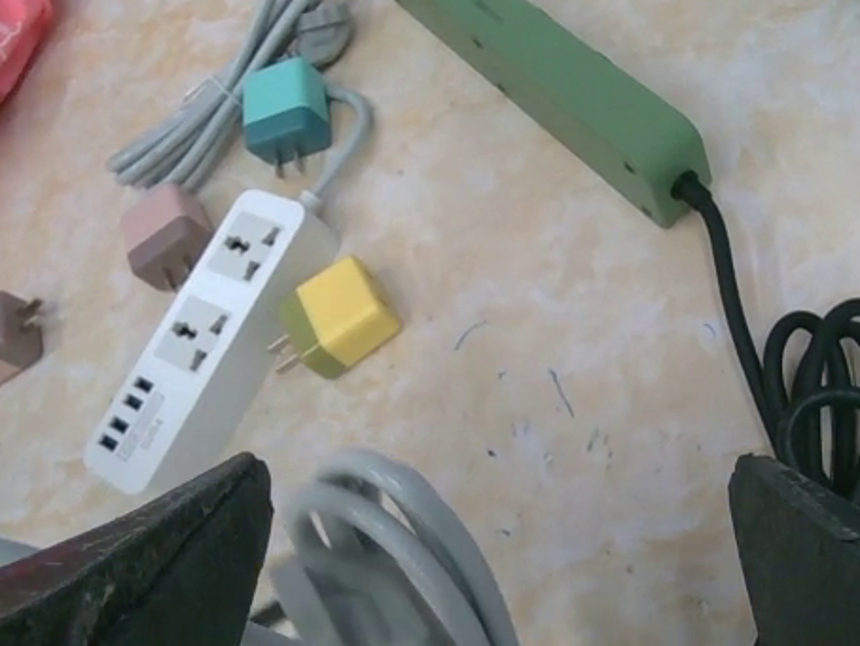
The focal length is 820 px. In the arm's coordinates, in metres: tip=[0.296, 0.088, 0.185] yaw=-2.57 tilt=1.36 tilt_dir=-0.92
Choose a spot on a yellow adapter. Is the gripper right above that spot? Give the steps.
Yellow adapter: at (338, 315)
Where the gripper would land: (685, 619)
Offset right in the image ≈ -0.138 m
Offset up in the image ≈ 0.135 m
Image right, in the arm's axes = (cos(yaw), sin(yaw)) = (cos(-2.57), sin(-2.57)) = (-0.841, -0.541)
Image up, in the arm's axes = (-sin(yaw), cos(yaw)) = (0.541, -0.841)
Move = offset right × image right + offset up × image up = -0.138 × (-0.841, -0.541) + 0.135 × (0.541, -0.841) = (0.189, -0.039) m
Target = tip + move = (0.296, 0.088) + (0.189, -0.039) = (0.485, 0.049) m
Length of the move = √(0.189² + (-0.039)²) = 0.193 m
Lined up (within 0.02 m)? 0.193 ≥ 0.02, so no
